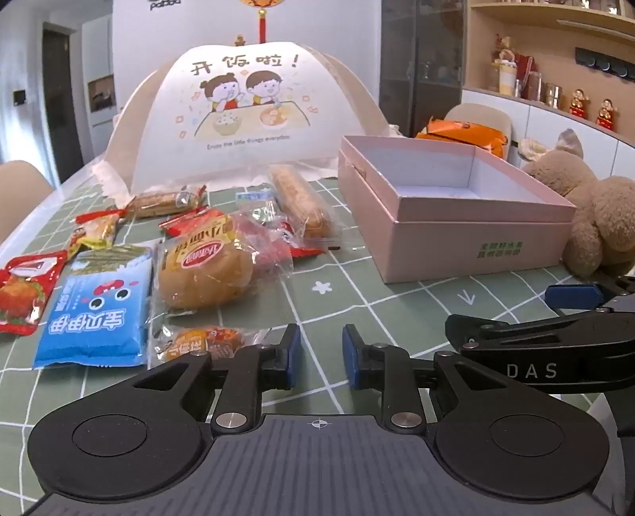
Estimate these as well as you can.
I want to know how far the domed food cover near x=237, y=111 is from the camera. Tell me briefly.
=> About 37.9 cm from the camera.
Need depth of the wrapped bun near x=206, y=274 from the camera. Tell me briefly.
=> Depth: 16.9 cm.
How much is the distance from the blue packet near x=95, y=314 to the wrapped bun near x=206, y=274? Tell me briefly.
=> They're about 8.9 cm apart.
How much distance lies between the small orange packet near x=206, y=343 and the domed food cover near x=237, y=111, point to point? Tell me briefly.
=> Somewhere around 35.6 cm.
